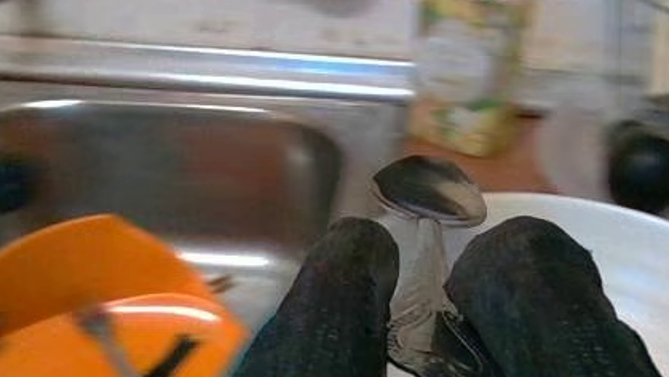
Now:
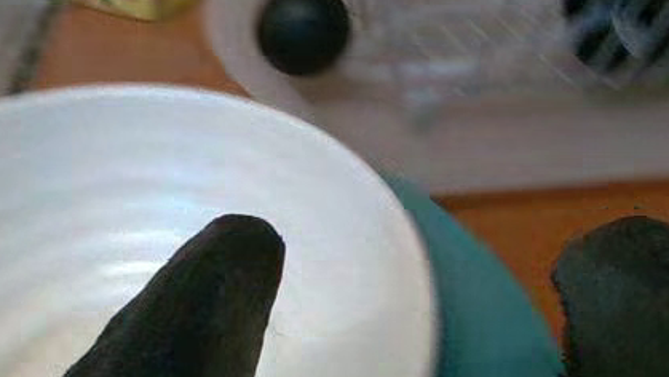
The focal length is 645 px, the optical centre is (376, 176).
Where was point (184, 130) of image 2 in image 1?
[603, 235]
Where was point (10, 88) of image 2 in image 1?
[382, 197]
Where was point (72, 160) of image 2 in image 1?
hidden
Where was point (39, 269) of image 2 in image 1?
hidden
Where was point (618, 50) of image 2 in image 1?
out of view
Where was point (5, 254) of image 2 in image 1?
hidden
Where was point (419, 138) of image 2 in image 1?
out of view
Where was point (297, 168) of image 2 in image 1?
out of view
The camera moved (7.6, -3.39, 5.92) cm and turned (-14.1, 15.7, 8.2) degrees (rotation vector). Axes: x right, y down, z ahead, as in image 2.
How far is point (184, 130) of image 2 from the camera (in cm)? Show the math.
In image 1: (603, 235)
Lens distortion: small
With the camera's turn undone = (603, 235) rotated by (14.1, -15.7, -8.2) degrees = (413, 57)
Disparity in x = 413 - 184 = 229 px
Pixels from centre = 413 - 376 = 37 px
Depth = (focal length * move right - pixels from centre * move ahead) / disparity = (645 * 7.6 - 37 * 5.92) / 229 = (4902 - 219.04) / 229 = 4682.96 / 229 = 20.4 cm
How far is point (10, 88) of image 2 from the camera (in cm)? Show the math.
In image 1: (382, 197)
Lens distortion: small
With the camera's turn undone = (382, 197) rotated by (14.1, -15.7, -8.2) degrees = (190, 46)
Disparity in x = 190 - 10 = 180 px
Pixels from centre = 190 - 376 = -186 px
Depth = (focal length * move right - pixels from centre * move ahead) / disparity = (645 * 7.6 - (-186) * 5.92) / 180 = (4902 - (-1101.12)) / 180 = 6003.12 / 180 = 33.4 cm
